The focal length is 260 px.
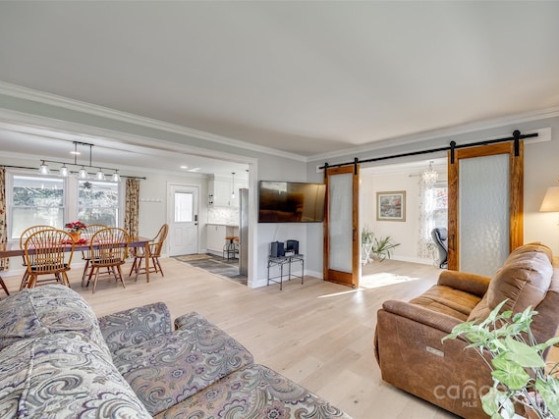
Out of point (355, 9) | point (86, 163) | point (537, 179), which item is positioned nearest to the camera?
point (355, 9)

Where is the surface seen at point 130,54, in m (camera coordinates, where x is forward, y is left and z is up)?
(1.93, 1.06, 1.10)

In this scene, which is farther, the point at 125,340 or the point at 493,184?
the point at 493,184

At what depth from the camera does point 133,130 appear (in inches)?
125

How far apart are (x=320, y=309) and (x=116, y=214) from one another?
5681 millimetres

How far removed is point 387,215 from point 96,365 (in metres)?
6.96

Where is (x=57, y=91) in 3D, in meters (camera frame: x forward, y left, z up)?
(2.56, 2.07, 1.10)

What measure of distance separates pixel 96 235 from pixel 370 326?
4577mm

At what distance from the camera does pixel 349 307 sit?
136 inches

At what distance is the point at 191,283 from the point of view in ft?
15.5

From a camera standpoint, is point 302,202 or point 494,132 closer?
point 494,132

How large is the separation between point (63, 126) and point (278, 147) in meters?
2.81

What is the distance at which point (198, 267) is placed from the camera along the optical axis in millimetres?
6017

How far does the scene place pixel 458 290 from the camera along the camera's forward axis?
2.64 m

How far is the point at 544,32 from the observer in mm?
1538

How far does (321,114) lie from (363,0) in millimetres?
1571

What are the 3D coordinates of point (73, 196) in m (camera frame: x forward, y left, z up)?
(5.99, 4.50, 0.28)

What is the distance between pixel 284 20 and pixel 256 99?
1090 millimetres

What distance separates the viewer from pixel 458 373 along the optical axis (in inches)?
59.8

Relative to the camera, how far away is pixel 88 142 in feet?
14.5

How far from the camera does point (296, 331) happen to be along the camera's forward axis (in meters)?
2.80

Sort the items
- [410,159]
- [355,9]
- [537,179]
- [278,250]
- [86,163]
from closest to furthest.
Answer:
[355,9], [537,179], [410,159], [278,250], [86,163]
